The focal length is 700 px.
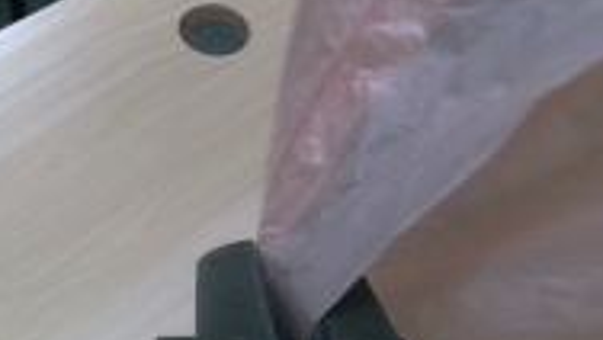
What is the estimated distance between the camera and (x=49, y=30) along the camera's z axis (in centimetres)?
46.3

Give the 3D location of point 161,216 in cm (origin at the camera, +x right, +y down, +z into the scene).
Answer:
(-8.1, 2.7, 39.6)

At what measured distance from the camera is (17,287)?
35.2cm

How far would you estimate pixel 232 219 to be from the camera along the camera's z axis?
40.4 cm

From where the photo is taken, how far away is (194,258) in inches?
15.14

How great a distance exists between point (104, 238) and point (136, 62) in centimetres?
13.5

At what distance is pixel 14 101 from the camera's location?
1.386 ft

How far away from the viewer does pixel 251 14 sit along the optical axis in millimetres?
507

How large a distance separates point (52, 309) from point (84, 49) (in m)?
0.188

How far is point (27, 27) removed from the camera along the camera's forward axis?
1.510 ft

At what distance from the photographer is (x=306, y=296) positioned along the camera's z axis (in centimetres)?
9.5

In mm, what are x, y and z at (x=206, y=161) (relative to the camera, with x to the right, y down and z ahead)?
(-59, -5, 425)

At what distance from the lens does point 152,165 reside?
0.415 m

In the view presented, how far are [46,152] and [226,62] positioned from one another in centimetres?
13.7

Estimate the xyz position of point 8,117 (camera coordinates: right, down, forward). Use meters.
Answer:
(-0.181, -0.033, 0.415)

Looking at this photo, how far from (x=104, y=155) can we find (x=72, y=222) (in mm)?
51
